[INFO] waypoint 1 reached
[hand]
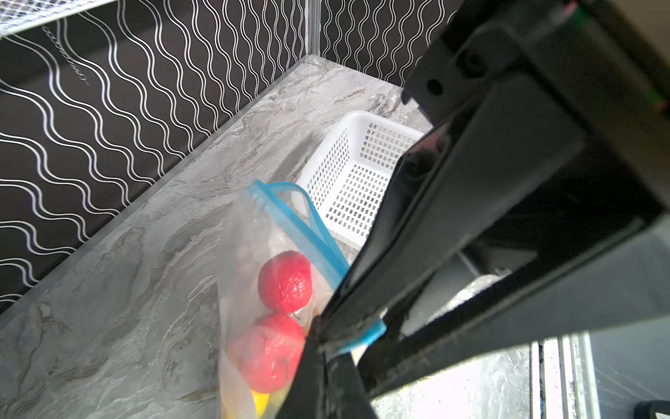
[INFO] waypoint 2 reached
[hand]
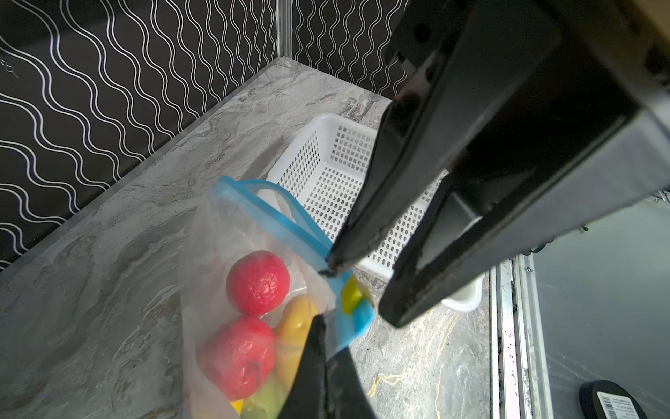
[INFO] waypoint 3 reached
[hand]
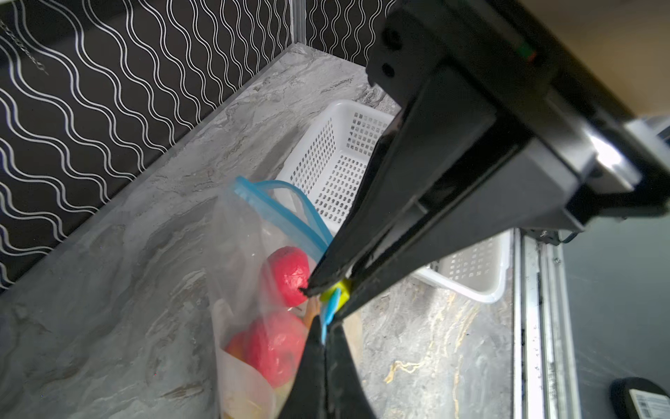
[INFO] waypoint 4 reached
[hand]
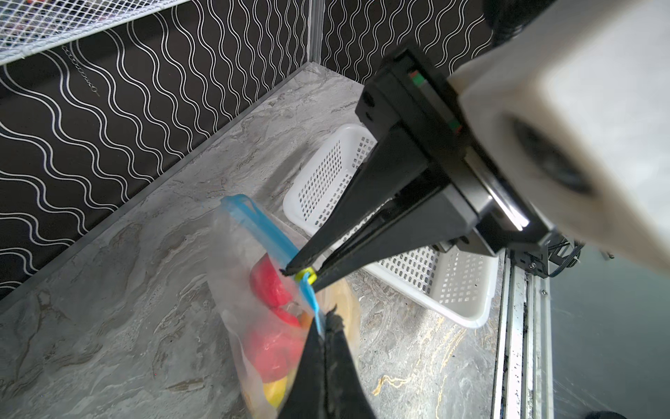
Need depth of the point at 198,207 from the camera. 18.8 inches
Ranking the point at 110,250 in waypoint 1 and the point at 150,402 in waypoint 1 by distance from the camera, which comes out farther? the point at 110,250 in waypoint 1
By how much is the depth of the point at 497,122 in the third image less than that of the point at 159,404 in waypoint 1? 9.1 inches
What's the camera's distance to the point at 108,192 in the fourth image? 17.8 inches
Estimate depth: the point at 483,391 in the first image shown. 13.2 inches
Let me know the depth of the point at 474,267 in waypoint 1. 3.8 inches
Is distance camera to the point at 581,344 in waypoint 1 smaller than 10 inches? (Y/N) N
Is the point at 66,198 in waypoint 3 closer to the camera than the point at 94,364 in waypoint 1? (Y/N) N
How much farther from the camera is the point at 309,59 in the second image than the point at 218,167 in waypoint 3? 13.6 inches
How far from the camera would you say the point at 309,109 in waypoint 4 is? 27.1 inches
